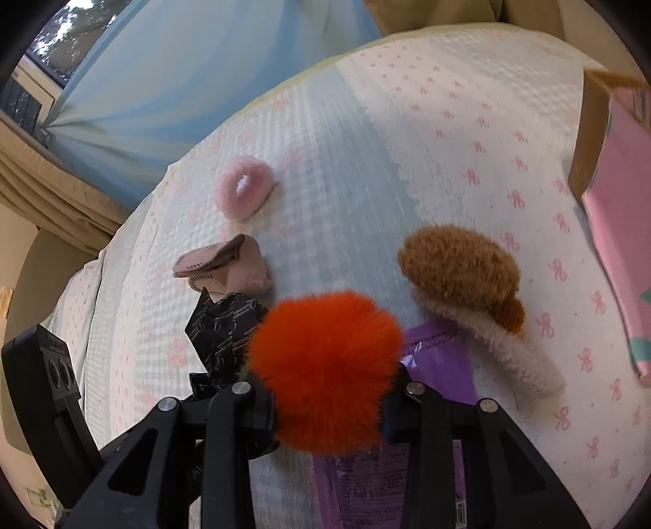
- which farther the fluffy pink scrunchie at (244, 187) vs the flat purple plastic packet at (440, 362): fluffy pink scrunchie
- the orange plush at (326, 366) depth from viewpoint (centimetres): 7.9
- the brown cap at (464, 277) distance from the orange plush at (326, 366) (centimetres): 7.4
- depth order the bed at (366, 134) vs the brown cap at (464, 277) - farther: bed
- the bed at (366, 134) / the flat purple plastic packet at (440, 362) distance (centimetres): 22.6
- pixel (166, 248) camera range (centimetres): 36.5
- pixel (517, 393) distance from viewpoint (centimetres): 9.8
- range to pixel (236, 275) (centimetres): 19.5
